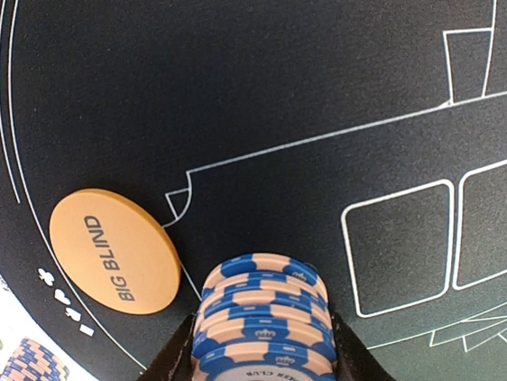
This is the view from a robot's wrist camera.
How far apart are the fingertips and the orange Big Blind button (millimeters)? About 56 mm
